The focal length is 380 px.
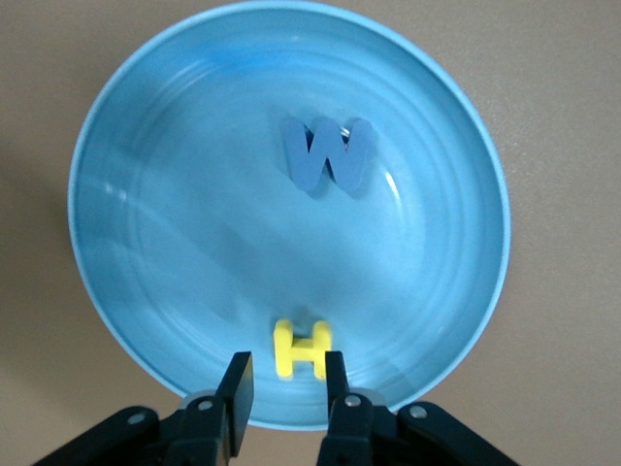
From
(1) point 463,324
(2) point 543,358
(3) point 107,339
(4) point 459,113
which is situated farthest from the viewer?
(3) point 107,339

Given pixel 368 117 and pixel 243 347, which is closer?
pixel 368 117

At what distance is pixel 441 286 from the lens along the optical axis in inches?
6.82

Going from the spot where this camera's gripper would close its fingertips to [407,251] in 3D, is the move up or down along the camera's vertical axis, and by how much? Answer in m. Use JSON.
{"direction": "up", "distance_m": 0.052}

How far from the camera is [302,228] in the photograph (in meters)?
0.178

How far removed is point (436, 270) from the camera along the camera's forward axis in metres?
0.173

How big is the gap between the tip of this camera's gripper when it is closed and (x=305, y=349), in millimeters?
19

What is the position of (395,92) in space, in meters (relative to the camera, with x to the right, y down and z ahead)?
(0.034, -0.058, 0.154)

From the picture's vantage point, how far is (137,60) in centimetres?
14.9

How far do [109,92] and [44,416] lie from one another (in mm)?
217

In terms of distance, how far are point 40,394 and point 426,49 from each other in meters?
0.296

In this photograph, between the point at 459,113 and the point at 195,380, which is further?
the point at 195,380

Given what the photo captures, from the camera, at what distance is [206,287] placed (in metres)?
0.191

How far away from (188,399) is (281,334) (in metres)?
0.067

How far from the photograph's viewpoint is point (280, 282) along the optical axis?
18.6 centimetres

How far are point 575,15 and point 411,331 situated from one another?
149 millimetres

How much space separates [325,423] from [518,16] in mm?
200

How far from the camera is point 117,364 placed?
223mm

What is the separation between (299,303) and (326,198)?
0.055 metres

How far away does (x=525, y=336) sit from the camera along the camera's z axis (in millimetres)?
189

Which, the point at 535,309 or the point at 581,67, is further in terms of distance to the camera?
the point at 535,309

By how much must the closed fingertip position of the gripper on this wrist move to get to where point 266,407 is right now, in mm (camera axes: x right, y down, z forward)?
(-13, 29, 28)

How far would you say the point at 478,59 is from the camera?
15.6 centimetres

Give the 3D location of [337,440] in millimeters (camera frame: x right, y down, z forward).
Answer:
(6, 51, 92)

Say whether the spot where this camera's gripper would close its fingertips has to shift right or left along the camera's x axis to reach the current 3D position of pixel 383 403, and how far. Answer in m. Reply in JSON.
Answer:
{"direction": "right", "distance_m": 0.035}

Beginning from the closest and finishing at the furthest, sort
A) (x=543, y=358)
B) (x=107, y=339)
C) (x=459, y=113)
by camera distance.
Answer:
1. (x=459, y=113)
2. (x=543, y=358)
3. (x=107, y=339)

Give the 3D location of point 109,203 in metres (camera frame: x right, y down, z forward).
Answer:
(-0.097, -0.015, 0.178)
